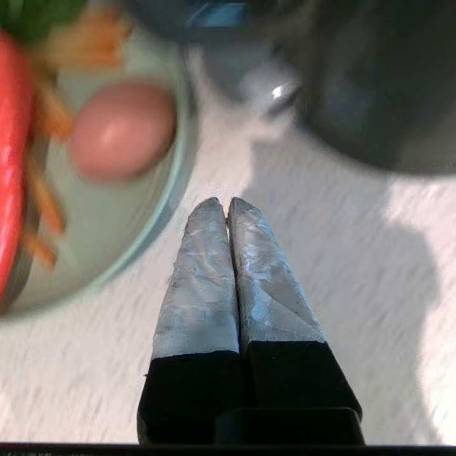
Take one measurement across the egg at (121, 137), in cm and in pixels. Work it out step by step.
True size ≈ 5.4 cm
Edges: (107, 182), (139, 80)
Size in pixels = √((139 − 107)² + (182 − 80)²) = 107 px
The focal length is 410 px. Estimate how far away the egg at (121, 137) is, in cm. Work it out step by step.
Depth = focal length × true size ÷ size in pixels = 410 × 5.4 ÷ 107 = 20.7 cm
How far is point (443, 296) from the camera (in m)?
0.173
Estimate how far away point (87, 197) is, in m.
0.233
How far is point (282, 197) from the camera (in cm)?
19.8
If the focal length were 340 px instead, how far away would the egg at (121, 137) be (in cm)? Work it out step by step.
Depth = focal length × true size ÷ size in pixels = 340 × 5.4 ÷ 107 = 17.2 cm
